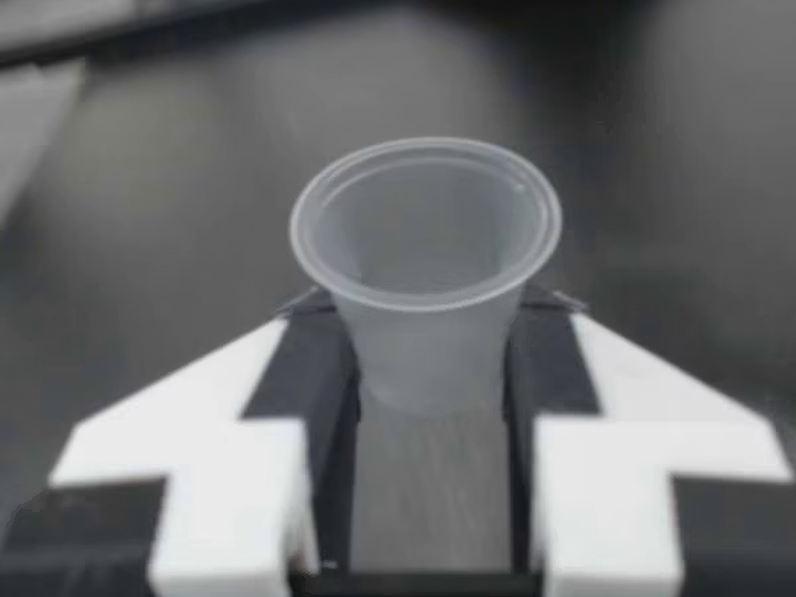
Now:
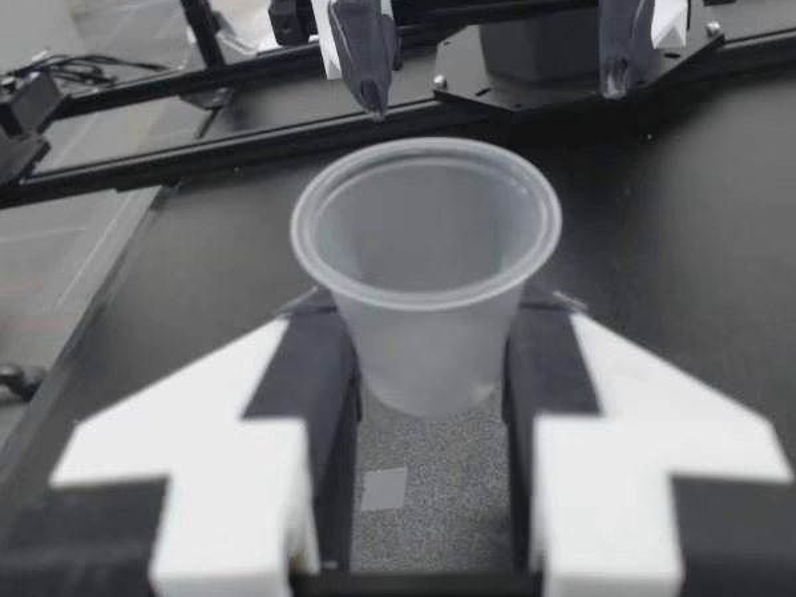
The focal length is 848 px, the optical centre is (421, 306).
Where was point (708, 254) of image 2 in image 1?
[706, 124]
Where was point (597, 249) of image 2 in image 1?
[578, 122]
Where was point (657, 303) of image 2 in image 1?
[646, 180]
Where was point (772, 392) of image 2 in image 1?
[782, 275]
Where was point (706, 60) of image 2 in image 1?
out of view
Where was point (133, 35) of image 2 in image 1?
out of view
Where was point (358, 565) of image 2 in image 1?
hidden
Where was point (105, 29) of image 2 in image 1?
out of view
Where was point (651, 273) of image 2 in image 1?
[640, 146]
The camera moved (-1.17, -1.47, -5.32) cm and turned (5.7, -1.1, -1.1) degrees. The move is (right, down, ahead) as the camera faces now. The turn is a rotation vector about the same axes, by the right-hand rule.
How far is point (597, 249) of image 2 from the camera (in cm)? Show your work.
In image 1: (578, 122)
Lens distortion: small
Corrected for the turn = (578, 122) rotated by (-5.7, 1.1, 1.1) degrees = (595, 211)
Disparity in y = 211 - 249 = -38 px
Pixels from centre = 211 - 306 = -95 px
Depth = (focal length · move down - pixels from centre · move ahead) / disparity = (848 · (-1.47) - (-95) · (-5.32)) / (-38) = (-1246.56 - 505.4) / (-38) = -1751.96 / (-38) = 46.1 cm
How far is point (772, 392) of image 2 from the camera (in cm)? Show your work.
In image 1: (782, 275)
Lens distortion: small
Corrected for the turn = (782, 275) rotated by (-5.7, 1.1, 1.1) degrees = (802, 367)
Disparity in x = 802 - 772 = 30 px
Pixels from centre = 802 - 421 = 381 px
Depth = (focal length · move right - pixels from centre · move ahead) / disparity = (848 · (-1.17) - 381 · (-5.32)) / 30 = (-992.16 - (-2026.92)) / 30 = 1034.76 / 30 = 34.5 cm
